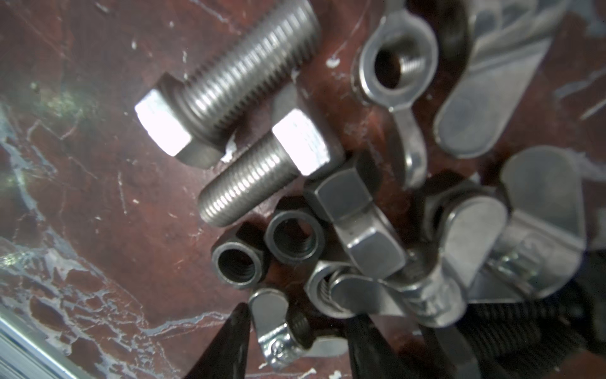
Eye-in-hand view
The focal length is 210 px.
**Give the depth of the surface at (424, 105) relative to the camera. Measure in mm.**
65mm.

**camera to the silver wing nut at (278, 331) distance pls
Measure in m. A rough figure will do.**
0.08m.

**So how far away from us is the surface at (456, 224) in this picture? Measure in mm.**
60mm.

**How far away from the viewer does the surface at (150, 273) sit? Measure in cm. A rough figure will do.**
10cm.

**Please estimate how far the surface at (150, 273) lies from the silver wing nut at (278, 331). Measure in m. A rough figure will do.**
0.07m.

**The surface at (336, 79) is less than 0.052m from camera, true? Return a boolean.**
False

